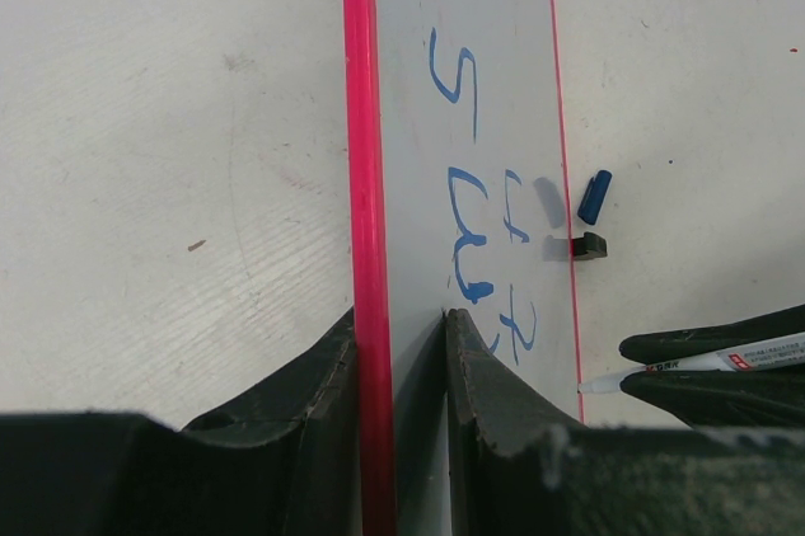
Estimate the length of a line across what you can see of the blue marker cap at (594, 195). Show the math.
Actual size ≈ 4.2 cm
Edges: (584, 222), (604, 171)
Size in the image = √((604 - 584)² + (222 - 171)²) = 55 px
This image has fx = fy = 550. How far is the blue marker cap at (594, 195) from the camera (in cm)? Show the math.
Distance from the camera = focal length × actual size / size in the image = 550 × 4.2 / 55 = 42.0 cm
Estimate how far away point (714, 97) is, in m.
0.45
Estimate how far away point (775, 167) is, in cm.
44.9
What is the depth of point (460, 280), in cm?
16.9
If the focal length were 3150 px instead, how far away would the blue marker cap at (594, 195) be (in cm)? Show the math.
Distance from the camera = focal length × actual size / size in the image = 3150 × 4.2 / 55 = 240.5 cm
